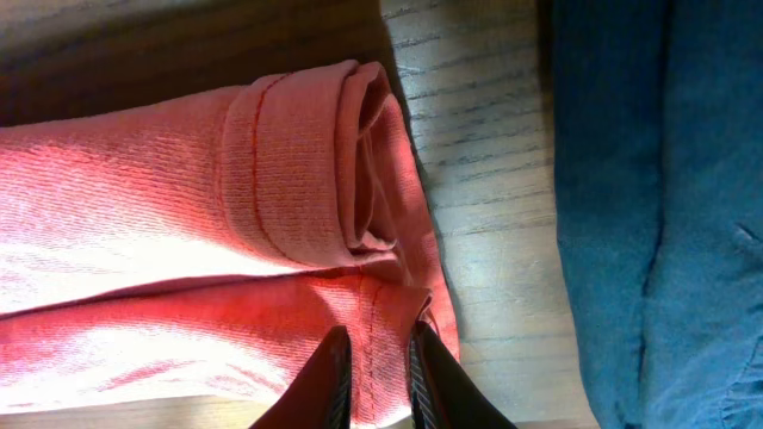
Give the fingertip-relative position of the coral-red cloth at (216,224), gripper frame.
left by 3 centimetres / up by 4 centimetres / back by 2 centimetres
How far is it from the fingertips to the navy cloth at (658,60)?
8 centimetres
